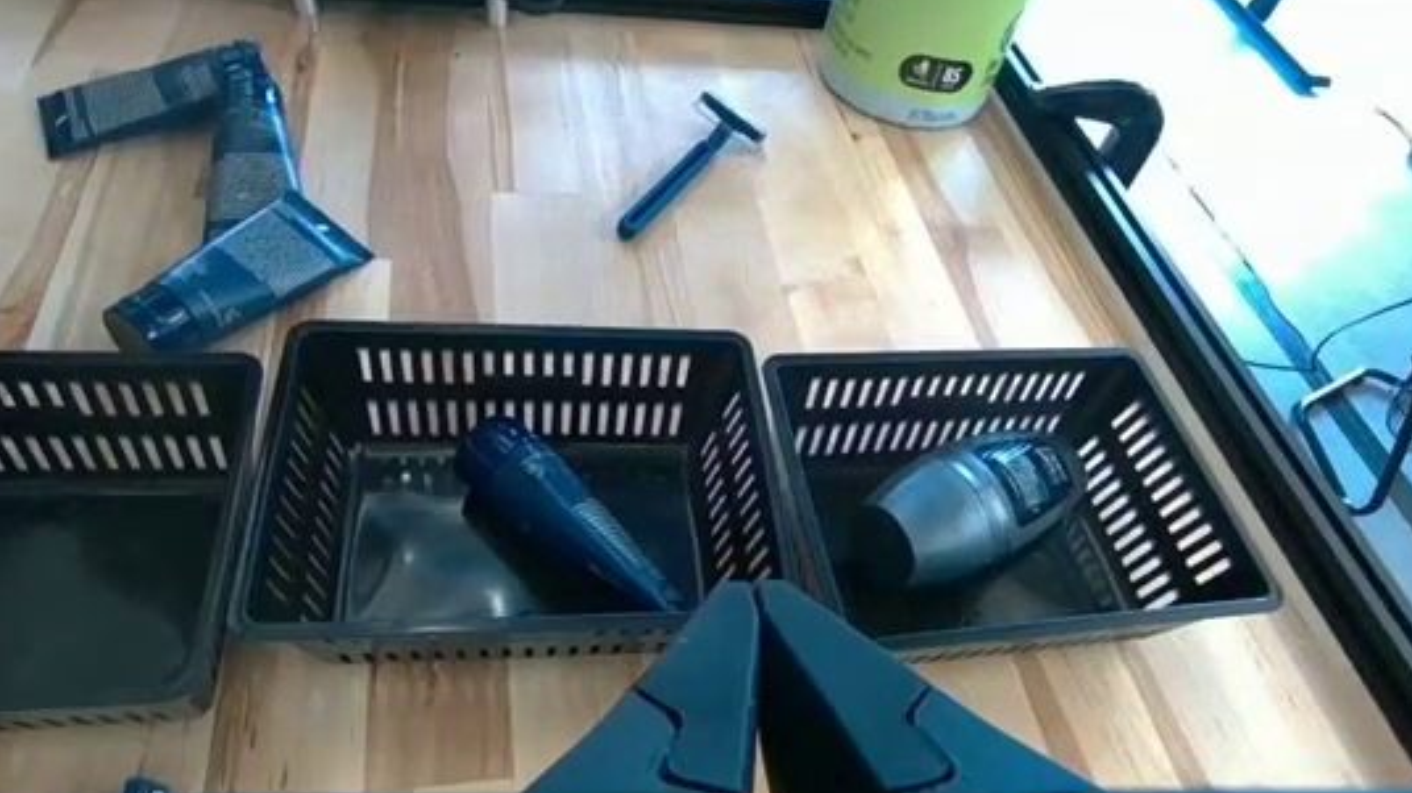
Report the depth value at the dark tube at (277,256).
34.2 centimetres.
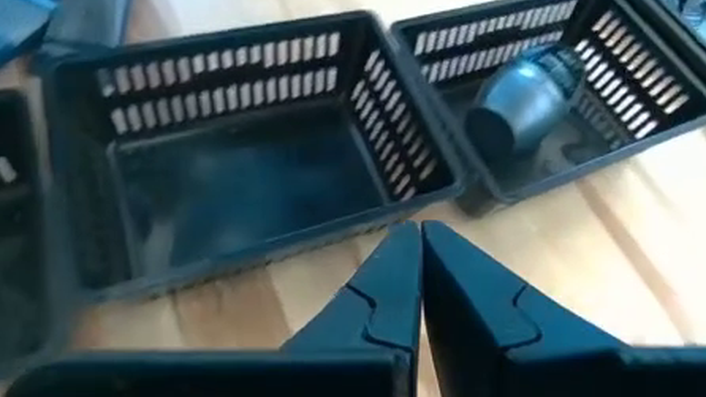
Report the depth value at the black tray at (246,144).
26.6 centimetres.
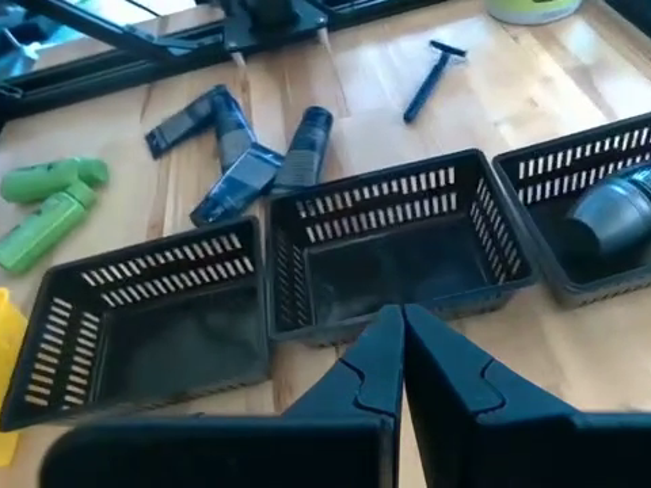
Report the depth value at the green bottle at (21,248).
36.6 centimetres.
